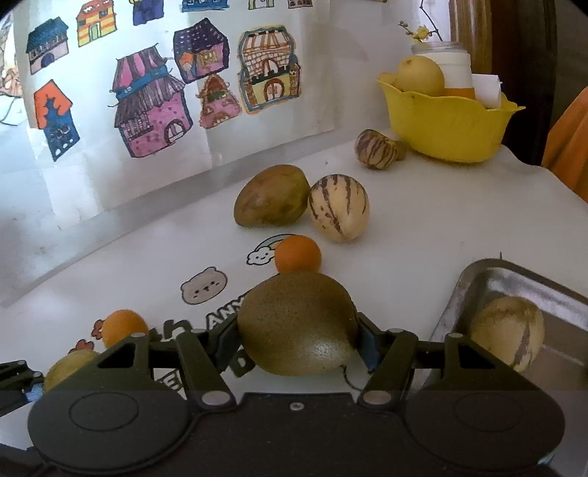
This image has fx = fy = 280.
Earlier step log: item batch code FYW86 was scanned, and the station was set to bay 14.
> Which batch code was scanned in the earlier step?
The scanned batch code was FYW86.
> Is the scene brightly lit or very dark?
Brightly lit
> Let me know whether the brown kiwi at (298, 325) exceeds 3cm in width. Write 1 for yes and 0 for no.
1
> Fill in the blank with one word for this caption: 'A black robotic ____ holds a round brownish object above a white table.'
Gripper
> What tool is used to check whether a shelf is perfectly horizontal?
A spirit level
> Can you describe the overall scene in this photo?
A black gripper holds a round, brownish object over a white surface with several round and striped objects scattered on it. Drawings of colorful houses decorate a white panel at the upper left, and a yellow container stands at the back. A grey tray with a pale striped item sits at the right.
